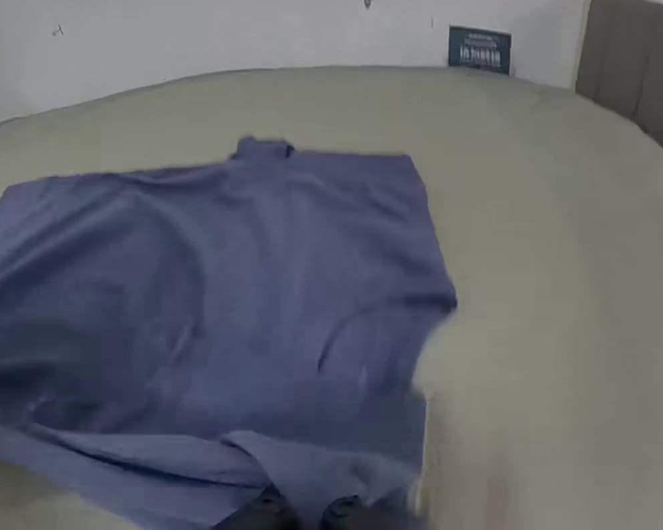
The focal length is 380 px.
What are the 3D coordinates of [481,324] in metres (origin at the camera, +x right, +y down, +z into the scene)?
(0.117, 0.044, 0.278)

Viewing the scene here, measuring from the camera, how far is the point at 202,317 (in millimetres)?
282

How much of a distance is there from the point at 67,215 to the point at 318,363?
1.188 ft

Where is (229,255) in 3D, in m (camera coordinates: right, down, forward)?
(-0.092, -0.010, 0.337)

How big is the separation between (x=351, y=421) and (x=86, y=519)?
18.4 centimetres

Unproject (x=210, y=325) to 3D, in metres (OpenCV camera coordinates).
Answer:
(-0.092, 0.045, 0.276)

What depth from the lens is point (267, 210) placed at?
0.38 m

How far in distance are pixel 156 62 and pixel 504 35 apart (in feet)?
3.31

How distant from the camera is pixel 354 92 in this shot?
0.71 meters

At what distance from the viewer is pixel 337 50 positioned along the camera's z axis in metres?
0.97

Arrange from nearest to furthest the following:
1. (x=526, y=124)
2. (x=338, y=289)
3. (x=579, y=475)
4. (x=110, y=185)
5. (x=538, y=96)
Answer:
(x=579, y=475) < (x=338, y=289) < (x=110, y=185) < (x=526, y=124) < (x=538, y=96)

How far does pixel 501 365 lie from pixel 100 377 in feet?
0.97

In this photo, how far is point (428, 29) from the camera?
35.85 inches

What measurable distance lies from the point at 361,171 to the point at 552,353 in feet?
0.92

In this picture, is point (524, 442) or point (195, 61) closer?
point (524, 442)

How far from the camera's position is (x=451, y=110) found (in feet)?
2.06

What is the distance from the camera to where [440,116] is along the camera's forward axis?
0.60m

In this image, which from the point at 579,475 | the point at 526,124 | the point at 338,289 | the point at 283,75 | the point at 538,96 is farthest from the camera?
the point at 283,75

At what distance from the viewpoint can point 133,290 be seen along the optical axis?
30.3cm

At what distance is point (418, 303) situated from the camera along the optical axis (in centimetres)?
29.5

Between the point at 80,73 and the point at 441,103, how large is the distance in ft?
3.75

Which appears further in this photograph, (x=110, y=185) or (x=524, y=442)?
(x=110, y=185)

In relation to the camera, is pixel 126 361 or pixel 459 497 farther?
pixel 126 361
